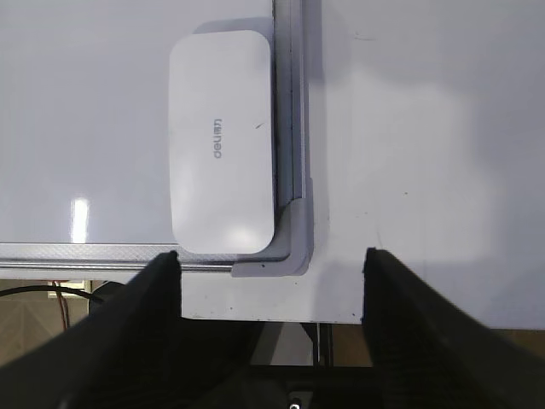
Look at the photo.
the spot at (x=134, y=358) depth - 8 centimetres
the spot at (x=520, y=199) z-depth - 26 centimetres
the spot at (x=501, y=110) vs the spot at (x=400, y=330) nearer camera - the spot at (x=400, y=330)
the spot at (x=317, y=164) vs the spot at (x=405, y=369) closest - the spot at (x=405, y=369)
